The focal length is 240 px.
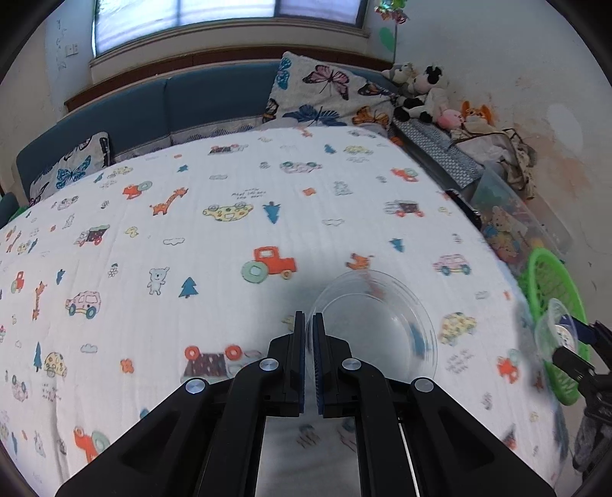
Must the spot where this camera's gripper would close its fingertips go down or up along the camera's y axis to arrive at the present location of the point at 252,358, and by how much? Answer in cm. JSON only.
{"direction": "down", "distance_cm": 3.1}

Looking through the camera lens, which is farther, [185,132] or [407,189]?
[185,132]

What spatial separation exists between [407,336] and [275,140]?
1.035 ft

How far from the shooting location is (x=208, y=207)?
22.5 cm

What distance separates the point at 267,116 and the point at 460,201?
833 mm

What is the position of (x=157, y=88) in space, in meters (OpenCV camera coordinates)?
(-0.628, -0.727, 0.646)

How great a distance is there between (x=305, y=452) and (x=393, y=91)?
138.1cm

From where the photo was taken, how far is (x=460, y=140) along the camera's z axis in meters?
0.737

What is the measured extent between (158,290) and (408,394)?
185mm

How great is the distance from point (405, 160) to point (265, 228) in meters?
0.268

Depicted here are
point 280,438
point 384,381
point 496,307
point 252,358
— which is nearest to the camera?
point 384,381

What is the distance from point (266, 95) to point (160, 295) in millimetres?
993

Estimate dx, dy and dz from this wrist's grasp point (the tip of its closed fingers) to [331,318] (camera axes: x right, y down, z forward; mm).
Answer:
(18, 5, 28)

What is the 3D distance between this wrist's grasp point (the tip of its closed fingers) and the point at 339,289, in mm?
44

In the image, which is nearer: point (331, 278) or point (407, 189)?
point (331, 278)

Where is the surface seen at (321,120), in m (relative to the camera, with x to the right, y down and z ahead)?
(0.065, -0.574, 0.845)

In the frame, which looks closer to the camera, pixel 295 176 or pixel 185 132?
pixel 295 176

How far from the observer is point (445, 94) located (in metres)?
0.785

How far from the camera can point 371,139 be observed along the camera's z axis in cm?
36.4

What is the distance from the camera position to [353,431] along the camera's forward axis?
121 millimetres

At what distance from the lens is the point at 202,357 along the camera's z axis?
0.140m

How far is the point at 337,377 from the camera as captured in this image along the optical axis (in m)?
0.075

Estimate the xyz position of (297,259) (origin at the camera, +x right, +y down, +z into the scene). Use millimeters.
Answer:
(-6, -1, 197)

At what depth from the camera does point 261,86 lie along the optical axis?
0.793m

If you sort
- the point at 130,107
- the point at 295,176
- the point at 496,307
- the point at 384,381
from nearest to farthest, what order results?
the point at 384,381, the point at 496,307, the point at 295,176, the point at 130,107

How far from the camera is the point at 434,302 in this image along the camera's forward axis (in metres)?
0.185

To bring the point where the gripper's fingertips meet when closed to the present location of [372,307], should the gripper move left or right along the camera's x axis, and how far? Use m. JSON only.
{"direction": "right", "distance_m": 0.049}
